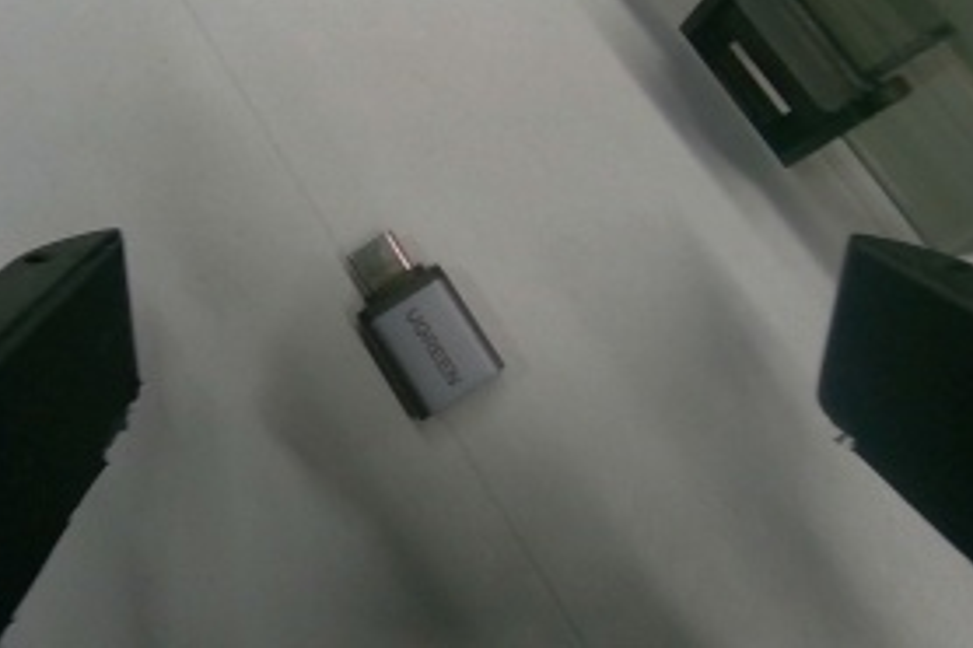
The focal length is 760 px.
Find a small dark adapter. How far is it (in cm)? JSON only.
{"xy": [428, 345], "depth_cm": 11.0}
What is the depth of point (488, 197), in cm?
12.0
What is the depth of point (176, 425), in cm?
11.8
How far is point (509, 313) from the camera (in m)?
0.117
